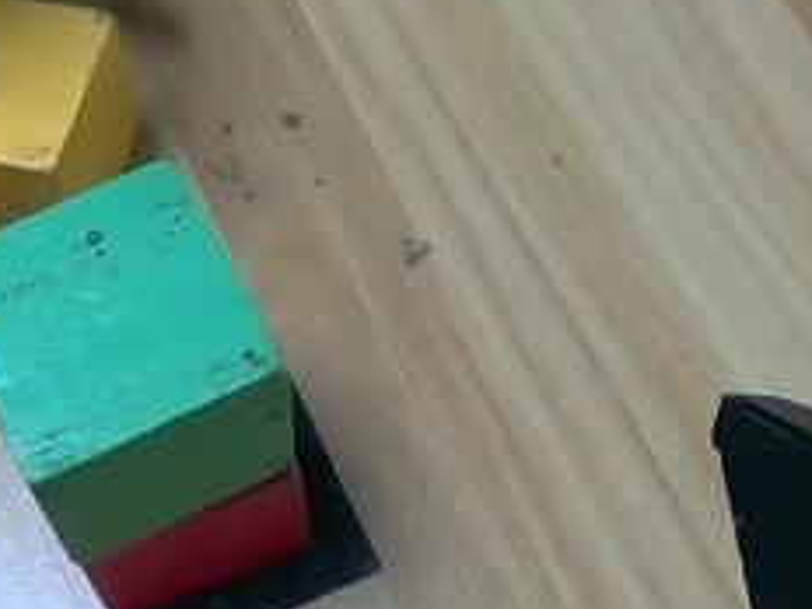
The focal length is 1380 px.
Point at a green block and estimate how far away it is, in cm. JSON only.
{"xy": [110, 320], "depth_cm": 20.6}
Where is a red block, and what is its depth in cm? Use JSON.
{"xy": [257, 526], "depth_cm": 24.4}
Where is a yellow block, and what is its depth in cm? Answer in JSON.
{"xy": [8, 106], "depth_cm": 27.2}
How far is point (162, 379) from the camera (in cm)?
20.0
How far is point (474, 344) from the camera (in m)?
0.280
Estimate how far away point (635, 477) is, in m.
0.263
